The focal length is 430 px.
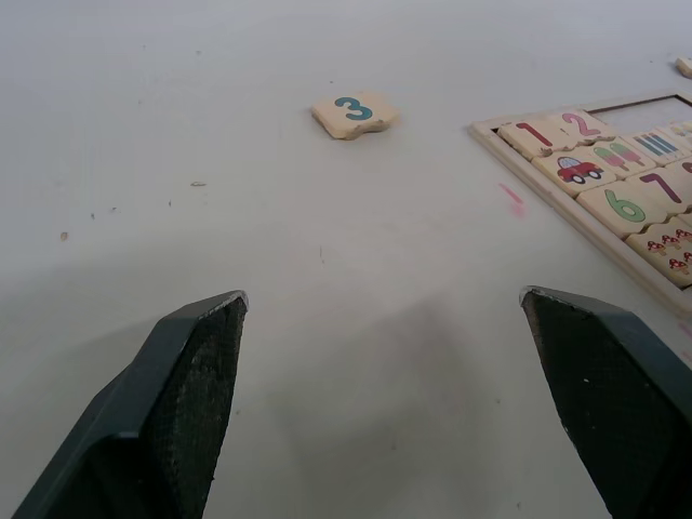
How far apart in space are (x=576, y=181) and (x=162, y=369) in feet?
0.635

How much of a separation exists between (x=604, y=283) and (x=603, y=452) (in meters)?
0.105

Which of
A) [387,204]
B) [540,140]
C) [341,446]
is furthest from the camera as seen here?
[540,140]

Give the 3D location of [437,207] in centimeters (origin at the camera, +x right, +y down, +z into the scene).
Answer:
(3.7, -2.1, 17.3)

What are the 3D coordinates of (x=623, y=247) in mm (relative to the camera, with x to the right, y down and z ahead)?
(112, -5, 171)

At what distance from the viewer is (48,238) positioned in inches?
5.14

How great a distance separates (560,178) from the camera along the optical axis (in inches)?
7.60

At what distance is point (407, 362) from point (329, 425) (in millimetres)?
30

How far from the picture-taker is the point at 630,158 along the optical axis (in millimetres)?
217

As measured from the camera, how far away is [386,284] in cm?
14.0

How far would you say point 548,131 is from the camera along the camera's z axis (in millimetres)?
219

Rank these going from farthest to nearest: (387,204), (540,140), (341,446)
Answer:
(540,140)
(387,204)
(341,446)

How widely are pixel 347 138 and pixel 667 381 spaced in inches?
6.20

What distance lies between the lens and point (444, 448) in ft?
0.357

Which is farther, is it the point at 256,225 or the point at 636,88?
the point at 636,88

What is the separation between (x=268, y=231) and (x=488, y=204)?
9.3cm

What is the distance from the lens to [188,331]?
71 millimetres

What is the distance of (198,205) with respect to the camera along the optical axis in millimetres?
150

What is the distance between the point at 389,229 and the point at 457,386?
0.204ft

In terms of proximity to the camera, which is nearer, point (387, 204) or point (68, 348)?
point (68, 348)

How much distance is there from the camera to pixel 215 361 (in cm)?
8.0

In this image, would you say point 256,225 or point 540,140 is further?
point 540,140

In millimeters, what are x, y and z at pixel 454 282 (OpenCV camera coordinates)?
(37, 8, 146)
